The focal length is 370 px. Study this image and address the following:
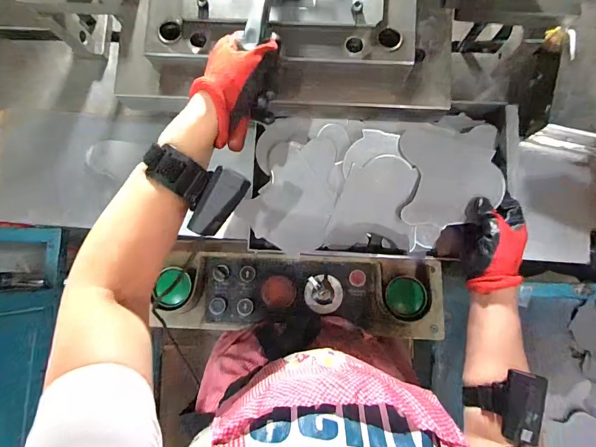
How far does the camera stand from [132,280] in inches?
13.22

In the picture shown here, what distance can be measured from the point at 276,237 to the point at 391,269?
0.816 ft

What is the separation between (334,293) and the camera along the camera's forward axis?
66.4cm

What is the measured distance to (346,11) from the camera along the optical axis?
42.5 cm

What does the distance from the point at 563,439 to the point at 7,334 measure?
1.359 metres

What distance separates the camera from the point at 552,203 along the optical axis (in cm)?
60.0

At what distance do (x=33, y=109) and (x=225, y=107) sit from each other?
0.497 meters

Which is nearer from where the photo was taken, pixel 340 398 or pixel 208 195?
pixel 340 398

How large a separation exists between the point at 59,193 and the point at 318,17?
1.759 feet

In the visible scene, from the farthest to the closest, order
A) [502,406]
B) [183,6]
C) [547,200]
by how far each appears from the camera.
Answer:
[547,200], [183,6], [502,406]

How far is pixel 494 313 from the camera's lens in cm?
44.7

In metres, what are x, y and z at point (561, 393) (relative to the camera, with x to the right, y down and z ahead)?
(0.722, 0.465, 1.006)

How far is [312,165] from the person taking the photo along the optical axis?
529 mm

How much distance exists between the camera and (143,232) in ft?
1.099

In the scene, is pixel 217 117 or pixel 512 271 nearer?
pixel 217 117

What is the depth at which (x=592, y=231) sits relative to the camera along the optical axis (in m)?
0.597

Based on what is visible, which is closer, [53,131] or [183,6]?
[183,6]

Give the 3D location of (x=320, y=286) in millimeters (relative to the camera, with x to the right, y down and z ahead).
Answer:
(40, 115, 665)

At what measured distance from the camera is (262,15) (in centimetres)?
37.8

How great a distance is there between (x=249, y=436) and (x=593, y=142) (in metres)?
0.682

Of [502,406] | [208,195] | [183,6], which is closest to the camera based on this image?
[208,195]

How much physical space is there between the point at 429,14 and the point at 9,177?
0.712 m

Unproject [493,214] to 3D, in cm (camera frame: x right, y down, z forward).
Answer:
(25.3, -1.2, 47.5)
